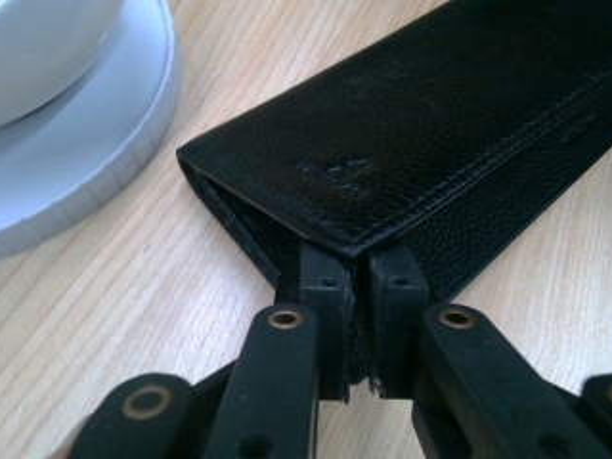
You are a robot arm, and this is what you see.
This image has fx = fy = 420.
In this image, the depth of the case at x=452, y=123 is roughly eleven centimetres.
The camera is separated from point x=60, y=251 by fourteen centimetres.
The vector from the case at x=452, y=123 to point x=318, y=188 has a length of four centimetres.
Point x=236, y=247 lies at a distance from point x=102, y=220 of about five centimetres.
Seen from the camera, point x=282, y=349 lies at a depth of six centimetres.
